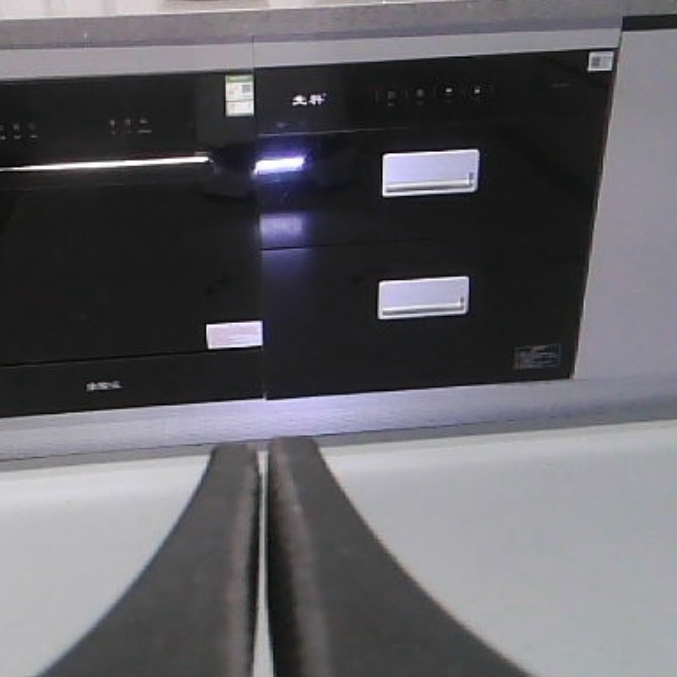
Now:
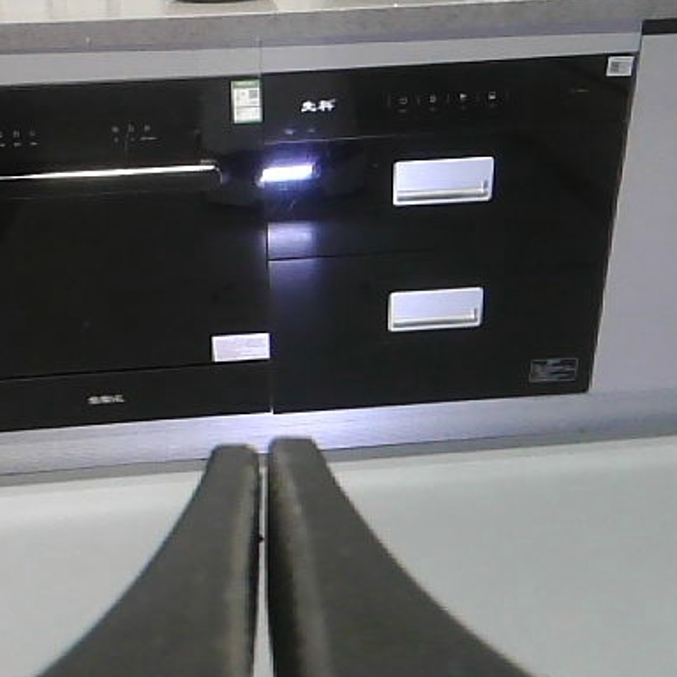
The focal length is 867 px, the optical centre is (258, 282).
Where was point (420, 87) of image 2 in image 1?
[407, 81]
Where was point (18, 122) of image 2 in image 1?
[18, 116]
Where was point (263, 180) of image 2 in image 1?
[256, 172]
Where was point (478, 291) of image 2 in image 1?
[465, 280]
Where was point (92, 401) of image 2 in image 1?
[91, 387]
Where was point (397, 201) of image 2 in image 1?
[386, 193]
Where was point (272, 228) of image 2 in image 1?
[265, 218]
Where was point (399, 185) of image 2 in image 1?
[388, 177]
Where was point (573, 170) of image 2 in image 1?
[556, 162]
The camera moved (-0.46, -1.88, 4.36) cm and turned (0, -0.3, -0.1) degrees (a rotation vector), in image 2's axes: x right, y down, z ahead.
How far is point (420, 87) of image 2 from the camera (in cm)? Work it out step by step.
Same point in image 1: (407, 81)
Lens distortion: small
Without the rotation = (407, 81) rotated by (0, 0.3, 0.1) degrees = (412, 81)
Shift in x = 412 - 420 = -8 px, too small to triangulate
Estimated depth ≈ 134.0 cm
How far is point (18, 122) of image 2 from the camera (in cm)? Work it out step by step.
Same point in image 1: (18, 116)
Lens distortion: small
Without the rotation = (18, 116) rotated by (0, 0.3, 0.1) degrees = (23, 116)
Shift in y = 116 - 122 = -6 px, too small to triangulate
Estimated depth ≈ 131.0 cm
